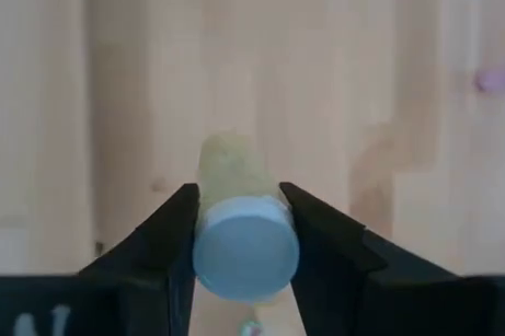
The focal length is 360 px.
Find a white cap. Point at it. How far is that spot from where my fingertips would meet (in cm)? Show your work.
Where the fingertips would meet: at (236, 198), depth ≈ 10.9 cm
White cap: at (247, 242), depth ≈ 8.1 cm
Forward = object depth − fingertip depth = 8.1 − 10.9 = -2.8 cm
Right of the fingertips ≈ 0.0 cm
Down from the fingertips ≈ 0.5 cm
Total distance = √(forward² + right² + down²) = √((-2.8)² + 0.0² + 0.5²) = 2.8 cm
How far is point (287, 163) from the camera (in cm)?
33.1
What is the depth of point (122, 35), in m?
0.30
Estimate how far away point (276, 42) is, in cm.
32.2
